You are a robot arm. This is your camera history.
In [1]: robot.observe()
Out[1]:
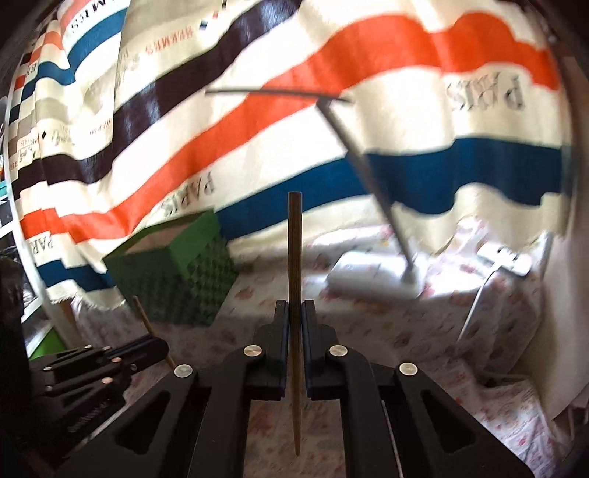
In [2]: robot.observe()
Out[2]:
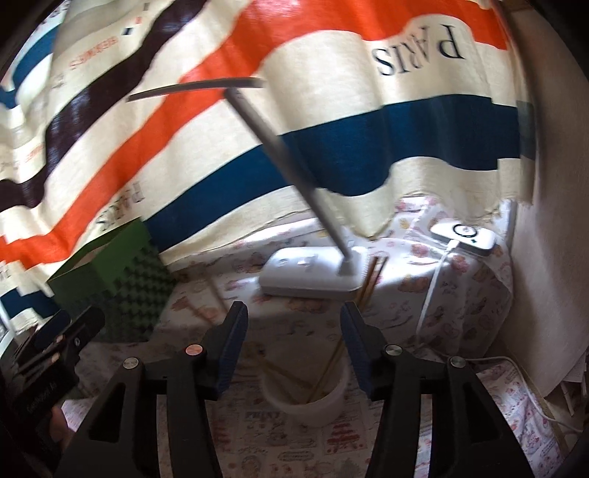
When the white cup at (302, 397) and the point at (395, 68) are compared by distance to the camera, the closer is the point at (395, 68).
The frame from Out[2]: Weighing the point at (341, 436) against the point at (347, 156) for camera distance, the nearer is the point at (347, 156).
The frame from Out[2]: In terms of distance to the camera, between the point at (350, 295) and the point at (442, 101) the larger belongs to the point at (350, 295).
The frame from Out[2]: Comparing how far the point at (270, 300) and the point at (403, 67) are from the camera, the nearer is the point at (403, 67).
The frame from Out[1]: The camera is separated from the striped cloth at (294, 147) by 29 centimetres.
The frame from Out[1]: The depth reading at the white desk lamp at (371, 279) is 27 centimetres.
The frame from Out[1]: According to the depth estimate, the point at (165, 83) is 23 centimetres from the camera.
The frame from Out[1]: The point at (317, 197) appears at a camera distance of 33 centimetres.
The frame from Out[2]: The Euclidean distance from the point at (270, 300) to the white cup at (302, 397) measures 13 centimetres.
